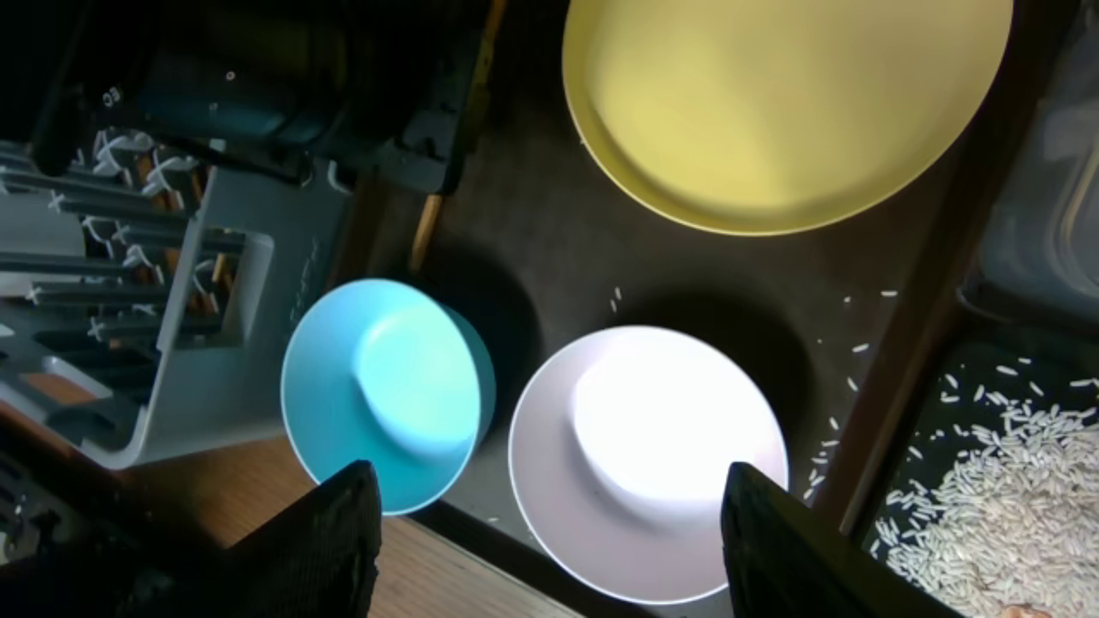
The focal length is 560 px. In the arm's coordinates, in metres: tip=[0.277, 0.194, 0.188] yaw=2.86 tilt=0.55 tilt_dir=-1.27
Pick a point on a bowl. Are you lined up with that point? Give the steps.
Bowl: at (387, 366)
Spot straight below the gripper: (668, 388)
Offset right in the picture ≈ -0.165 m
Offset up in the picture ≈ 0.004 m
Picture right, in the arm's axes = (cos(yaw), sin(yaw)) = (cos(2.86), sin(2.86)) = (-0.961, 0.278)
Picture up, in the arm's axes = (-sin(yaw), cos(yaw)) = (-0.278, -0.961)
Move = offset right × picture right + offset up × picture up = -0.165 × (-0.961, 0.278) + 0.004 × (-0.278, -0.961) = (0.157, -0.050) m
New position = tip + move = (0.277, 0.194) + (0.157, -0.050) = (0.434, 0.144) m
Length of the move = √(0.157² + (-0.050)²) = 0.165 m
Lined up (within 0.02 m)? 0.165 ≥ 0.02, so no
